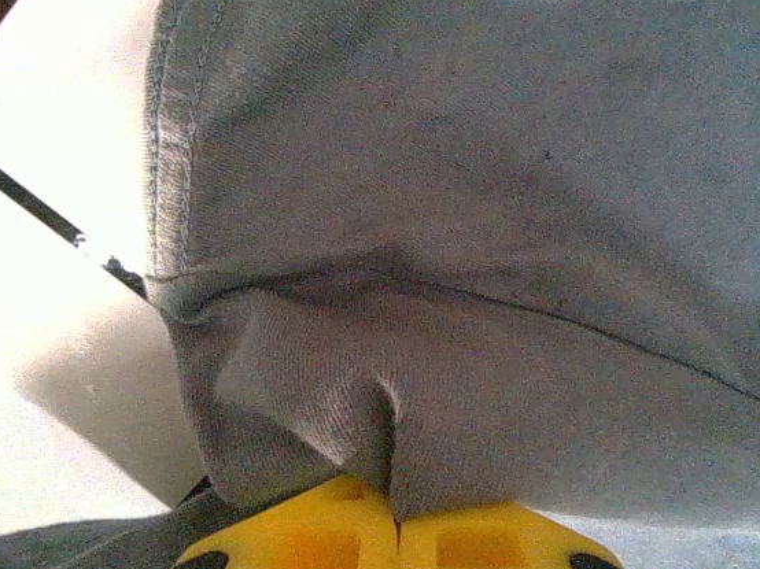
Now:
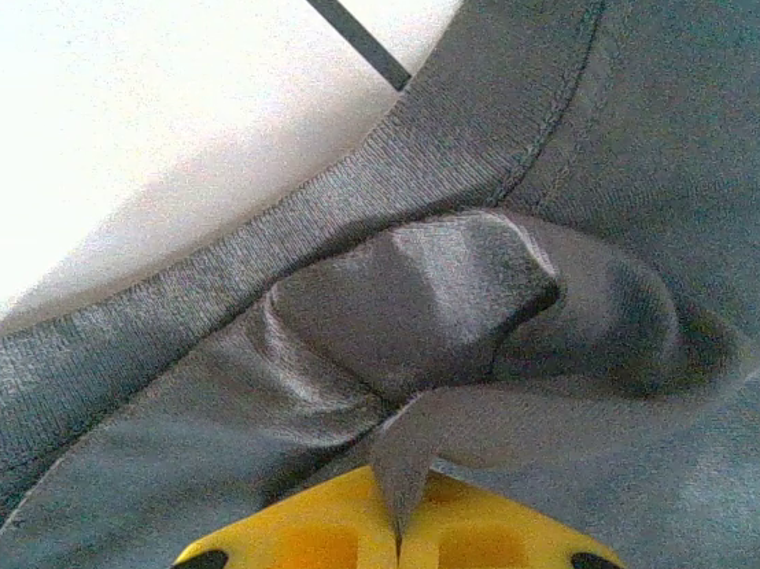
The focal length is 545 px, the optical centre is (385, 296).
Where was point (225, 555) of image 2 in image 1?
on the gripper
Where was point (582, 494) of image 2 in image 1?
out of view
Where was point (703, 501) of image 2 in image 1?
out of view
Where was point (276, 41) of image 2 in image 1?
out of view
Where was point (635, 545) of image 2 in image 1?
out of view
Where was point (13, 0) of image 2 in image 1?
out of view
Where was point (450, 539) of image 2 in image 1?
on the gripper
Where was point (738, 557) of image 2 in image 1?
out of view
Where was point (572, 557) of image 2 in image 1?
on the gripper
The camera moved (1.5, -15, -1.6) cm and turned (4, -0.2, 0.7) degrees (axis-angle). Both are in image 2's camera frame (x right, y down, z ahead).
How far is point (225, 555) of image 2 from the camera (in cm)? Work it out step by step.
In image 1: it moves with the camera, so can't triangulate
Depth by eye ≈ 6.3 cm
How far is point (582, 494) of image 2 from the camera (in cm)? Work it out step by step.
In image 1: out of view, so can't triangulate
Depth by eye ≈ 11.5 cm
